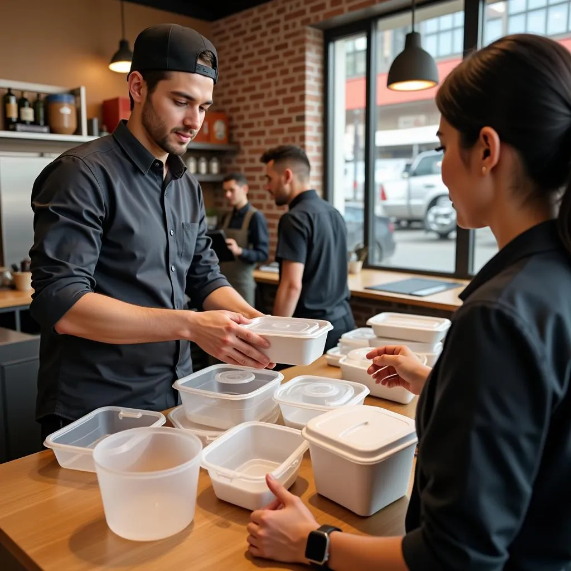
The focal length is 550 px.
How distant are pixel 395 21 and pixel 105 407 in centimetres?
397

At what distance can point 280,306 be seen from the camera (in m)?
2.80

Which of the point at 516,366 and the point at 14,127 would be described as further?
the point at 14,127

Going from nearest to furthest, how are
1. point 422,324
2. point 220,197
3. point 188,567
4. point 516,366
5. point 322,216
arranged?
1. point 516,366
2. point 188,567
3. point 422,324
4. point 322,216
5. point 220,197

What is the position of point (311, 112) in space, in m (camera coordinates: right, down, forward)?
(0.23, -1.48, 4.67)

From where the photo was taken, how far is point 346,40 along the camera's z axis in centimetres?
465

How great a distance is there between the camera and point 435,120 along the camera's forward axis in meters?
4.15

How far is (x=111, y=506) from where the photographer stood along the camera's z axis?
3.32ft

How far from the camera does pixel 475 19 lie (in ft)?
12.4

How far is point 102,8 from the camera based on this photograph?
4672mm

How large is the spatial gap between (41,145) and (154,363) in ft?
11.0

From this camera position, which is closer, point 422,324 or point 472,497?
point 472,497

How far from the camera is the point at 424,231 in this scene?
4512 millimetres

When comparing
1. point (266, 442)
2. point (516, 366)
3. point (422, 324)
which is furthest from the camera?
point (422, 324)

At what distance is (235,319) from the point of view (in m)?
1.42

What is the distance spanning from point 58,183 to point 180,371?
655 mm

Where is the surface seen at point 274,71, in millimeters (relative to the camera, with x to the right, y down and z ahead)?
(-101, -1893, 4828)

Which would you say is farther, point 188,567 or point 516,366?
point 188,567

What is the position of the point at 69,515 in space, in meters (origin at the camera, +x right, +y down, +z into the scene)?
(-0.43, 0.46, 1.09)

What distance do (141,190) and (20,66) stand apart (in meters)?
3.38

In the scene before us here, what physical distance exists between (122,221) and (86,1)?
392 centimetres

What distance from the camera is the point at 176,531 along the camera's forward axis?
3.39ft

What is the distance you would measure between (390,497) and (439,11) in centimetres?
391
